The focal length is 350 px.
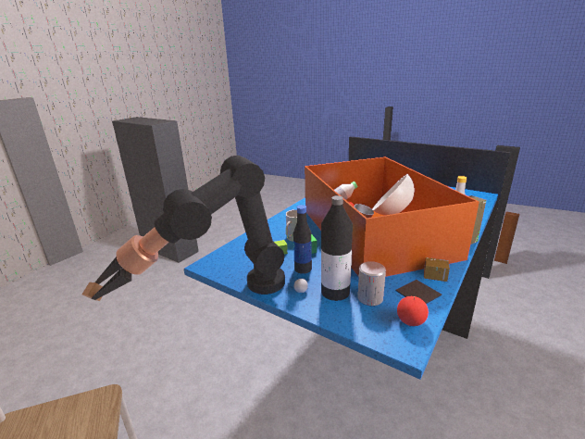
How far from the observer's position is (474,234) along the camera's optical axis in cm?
131.1

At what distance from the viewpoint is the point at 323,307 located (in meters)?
1.024

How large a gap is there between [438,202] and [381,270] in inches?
19.55

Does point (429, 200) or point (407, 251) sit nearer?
point (407, 251)

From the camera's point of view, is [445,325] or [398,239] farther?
[445,325]

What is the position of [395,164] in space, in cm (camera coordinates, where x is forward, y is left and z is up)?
(157.3, -46.1, 24.6)

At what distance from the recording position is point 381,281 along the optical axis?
98.7 cm

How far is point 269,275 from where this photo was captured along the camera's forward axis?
1.089 meters

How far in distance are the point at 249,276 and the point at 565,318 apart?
230.9 centimetres

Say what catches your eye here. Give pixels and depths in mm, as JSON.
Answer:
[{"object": "bottle", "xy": [302, 243], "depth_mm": 1135}, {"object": "box", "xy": [436, 269], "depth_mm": 1109}, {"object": "bowl", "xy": [396, 198], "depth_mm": 1176}, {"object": "can", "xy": [371, 283], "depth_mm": 984}]

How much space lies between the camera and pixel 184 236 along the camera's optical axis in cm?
80.7

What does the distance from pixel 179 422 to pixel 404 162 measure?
1794 mm

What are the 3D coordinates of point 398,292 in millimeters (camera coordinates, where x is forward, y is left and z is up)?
(1071, -323, -221)

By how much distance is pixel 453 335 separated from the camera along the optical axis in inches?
86.49

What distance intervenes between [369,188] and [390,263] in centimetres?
63.8

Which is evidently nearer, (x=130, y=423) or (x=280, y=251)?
(x=280, y=251)

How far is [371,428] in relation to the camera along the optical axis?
65.78 inches

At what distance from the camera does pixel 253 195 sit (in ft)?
3.103
